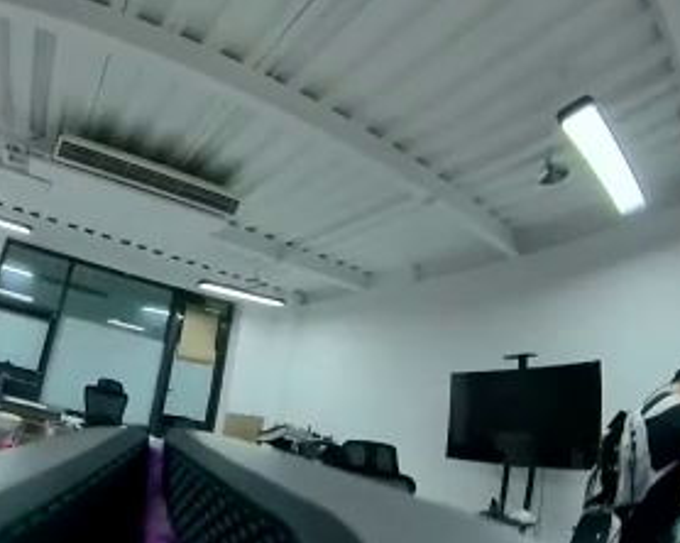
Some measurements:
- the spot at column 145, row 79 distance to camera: 1.779 meters.
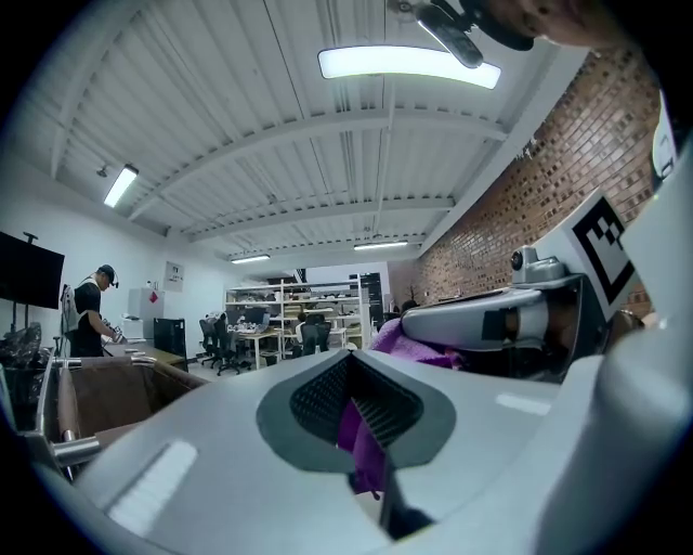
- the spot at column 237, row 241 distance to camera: 2.576 meters.
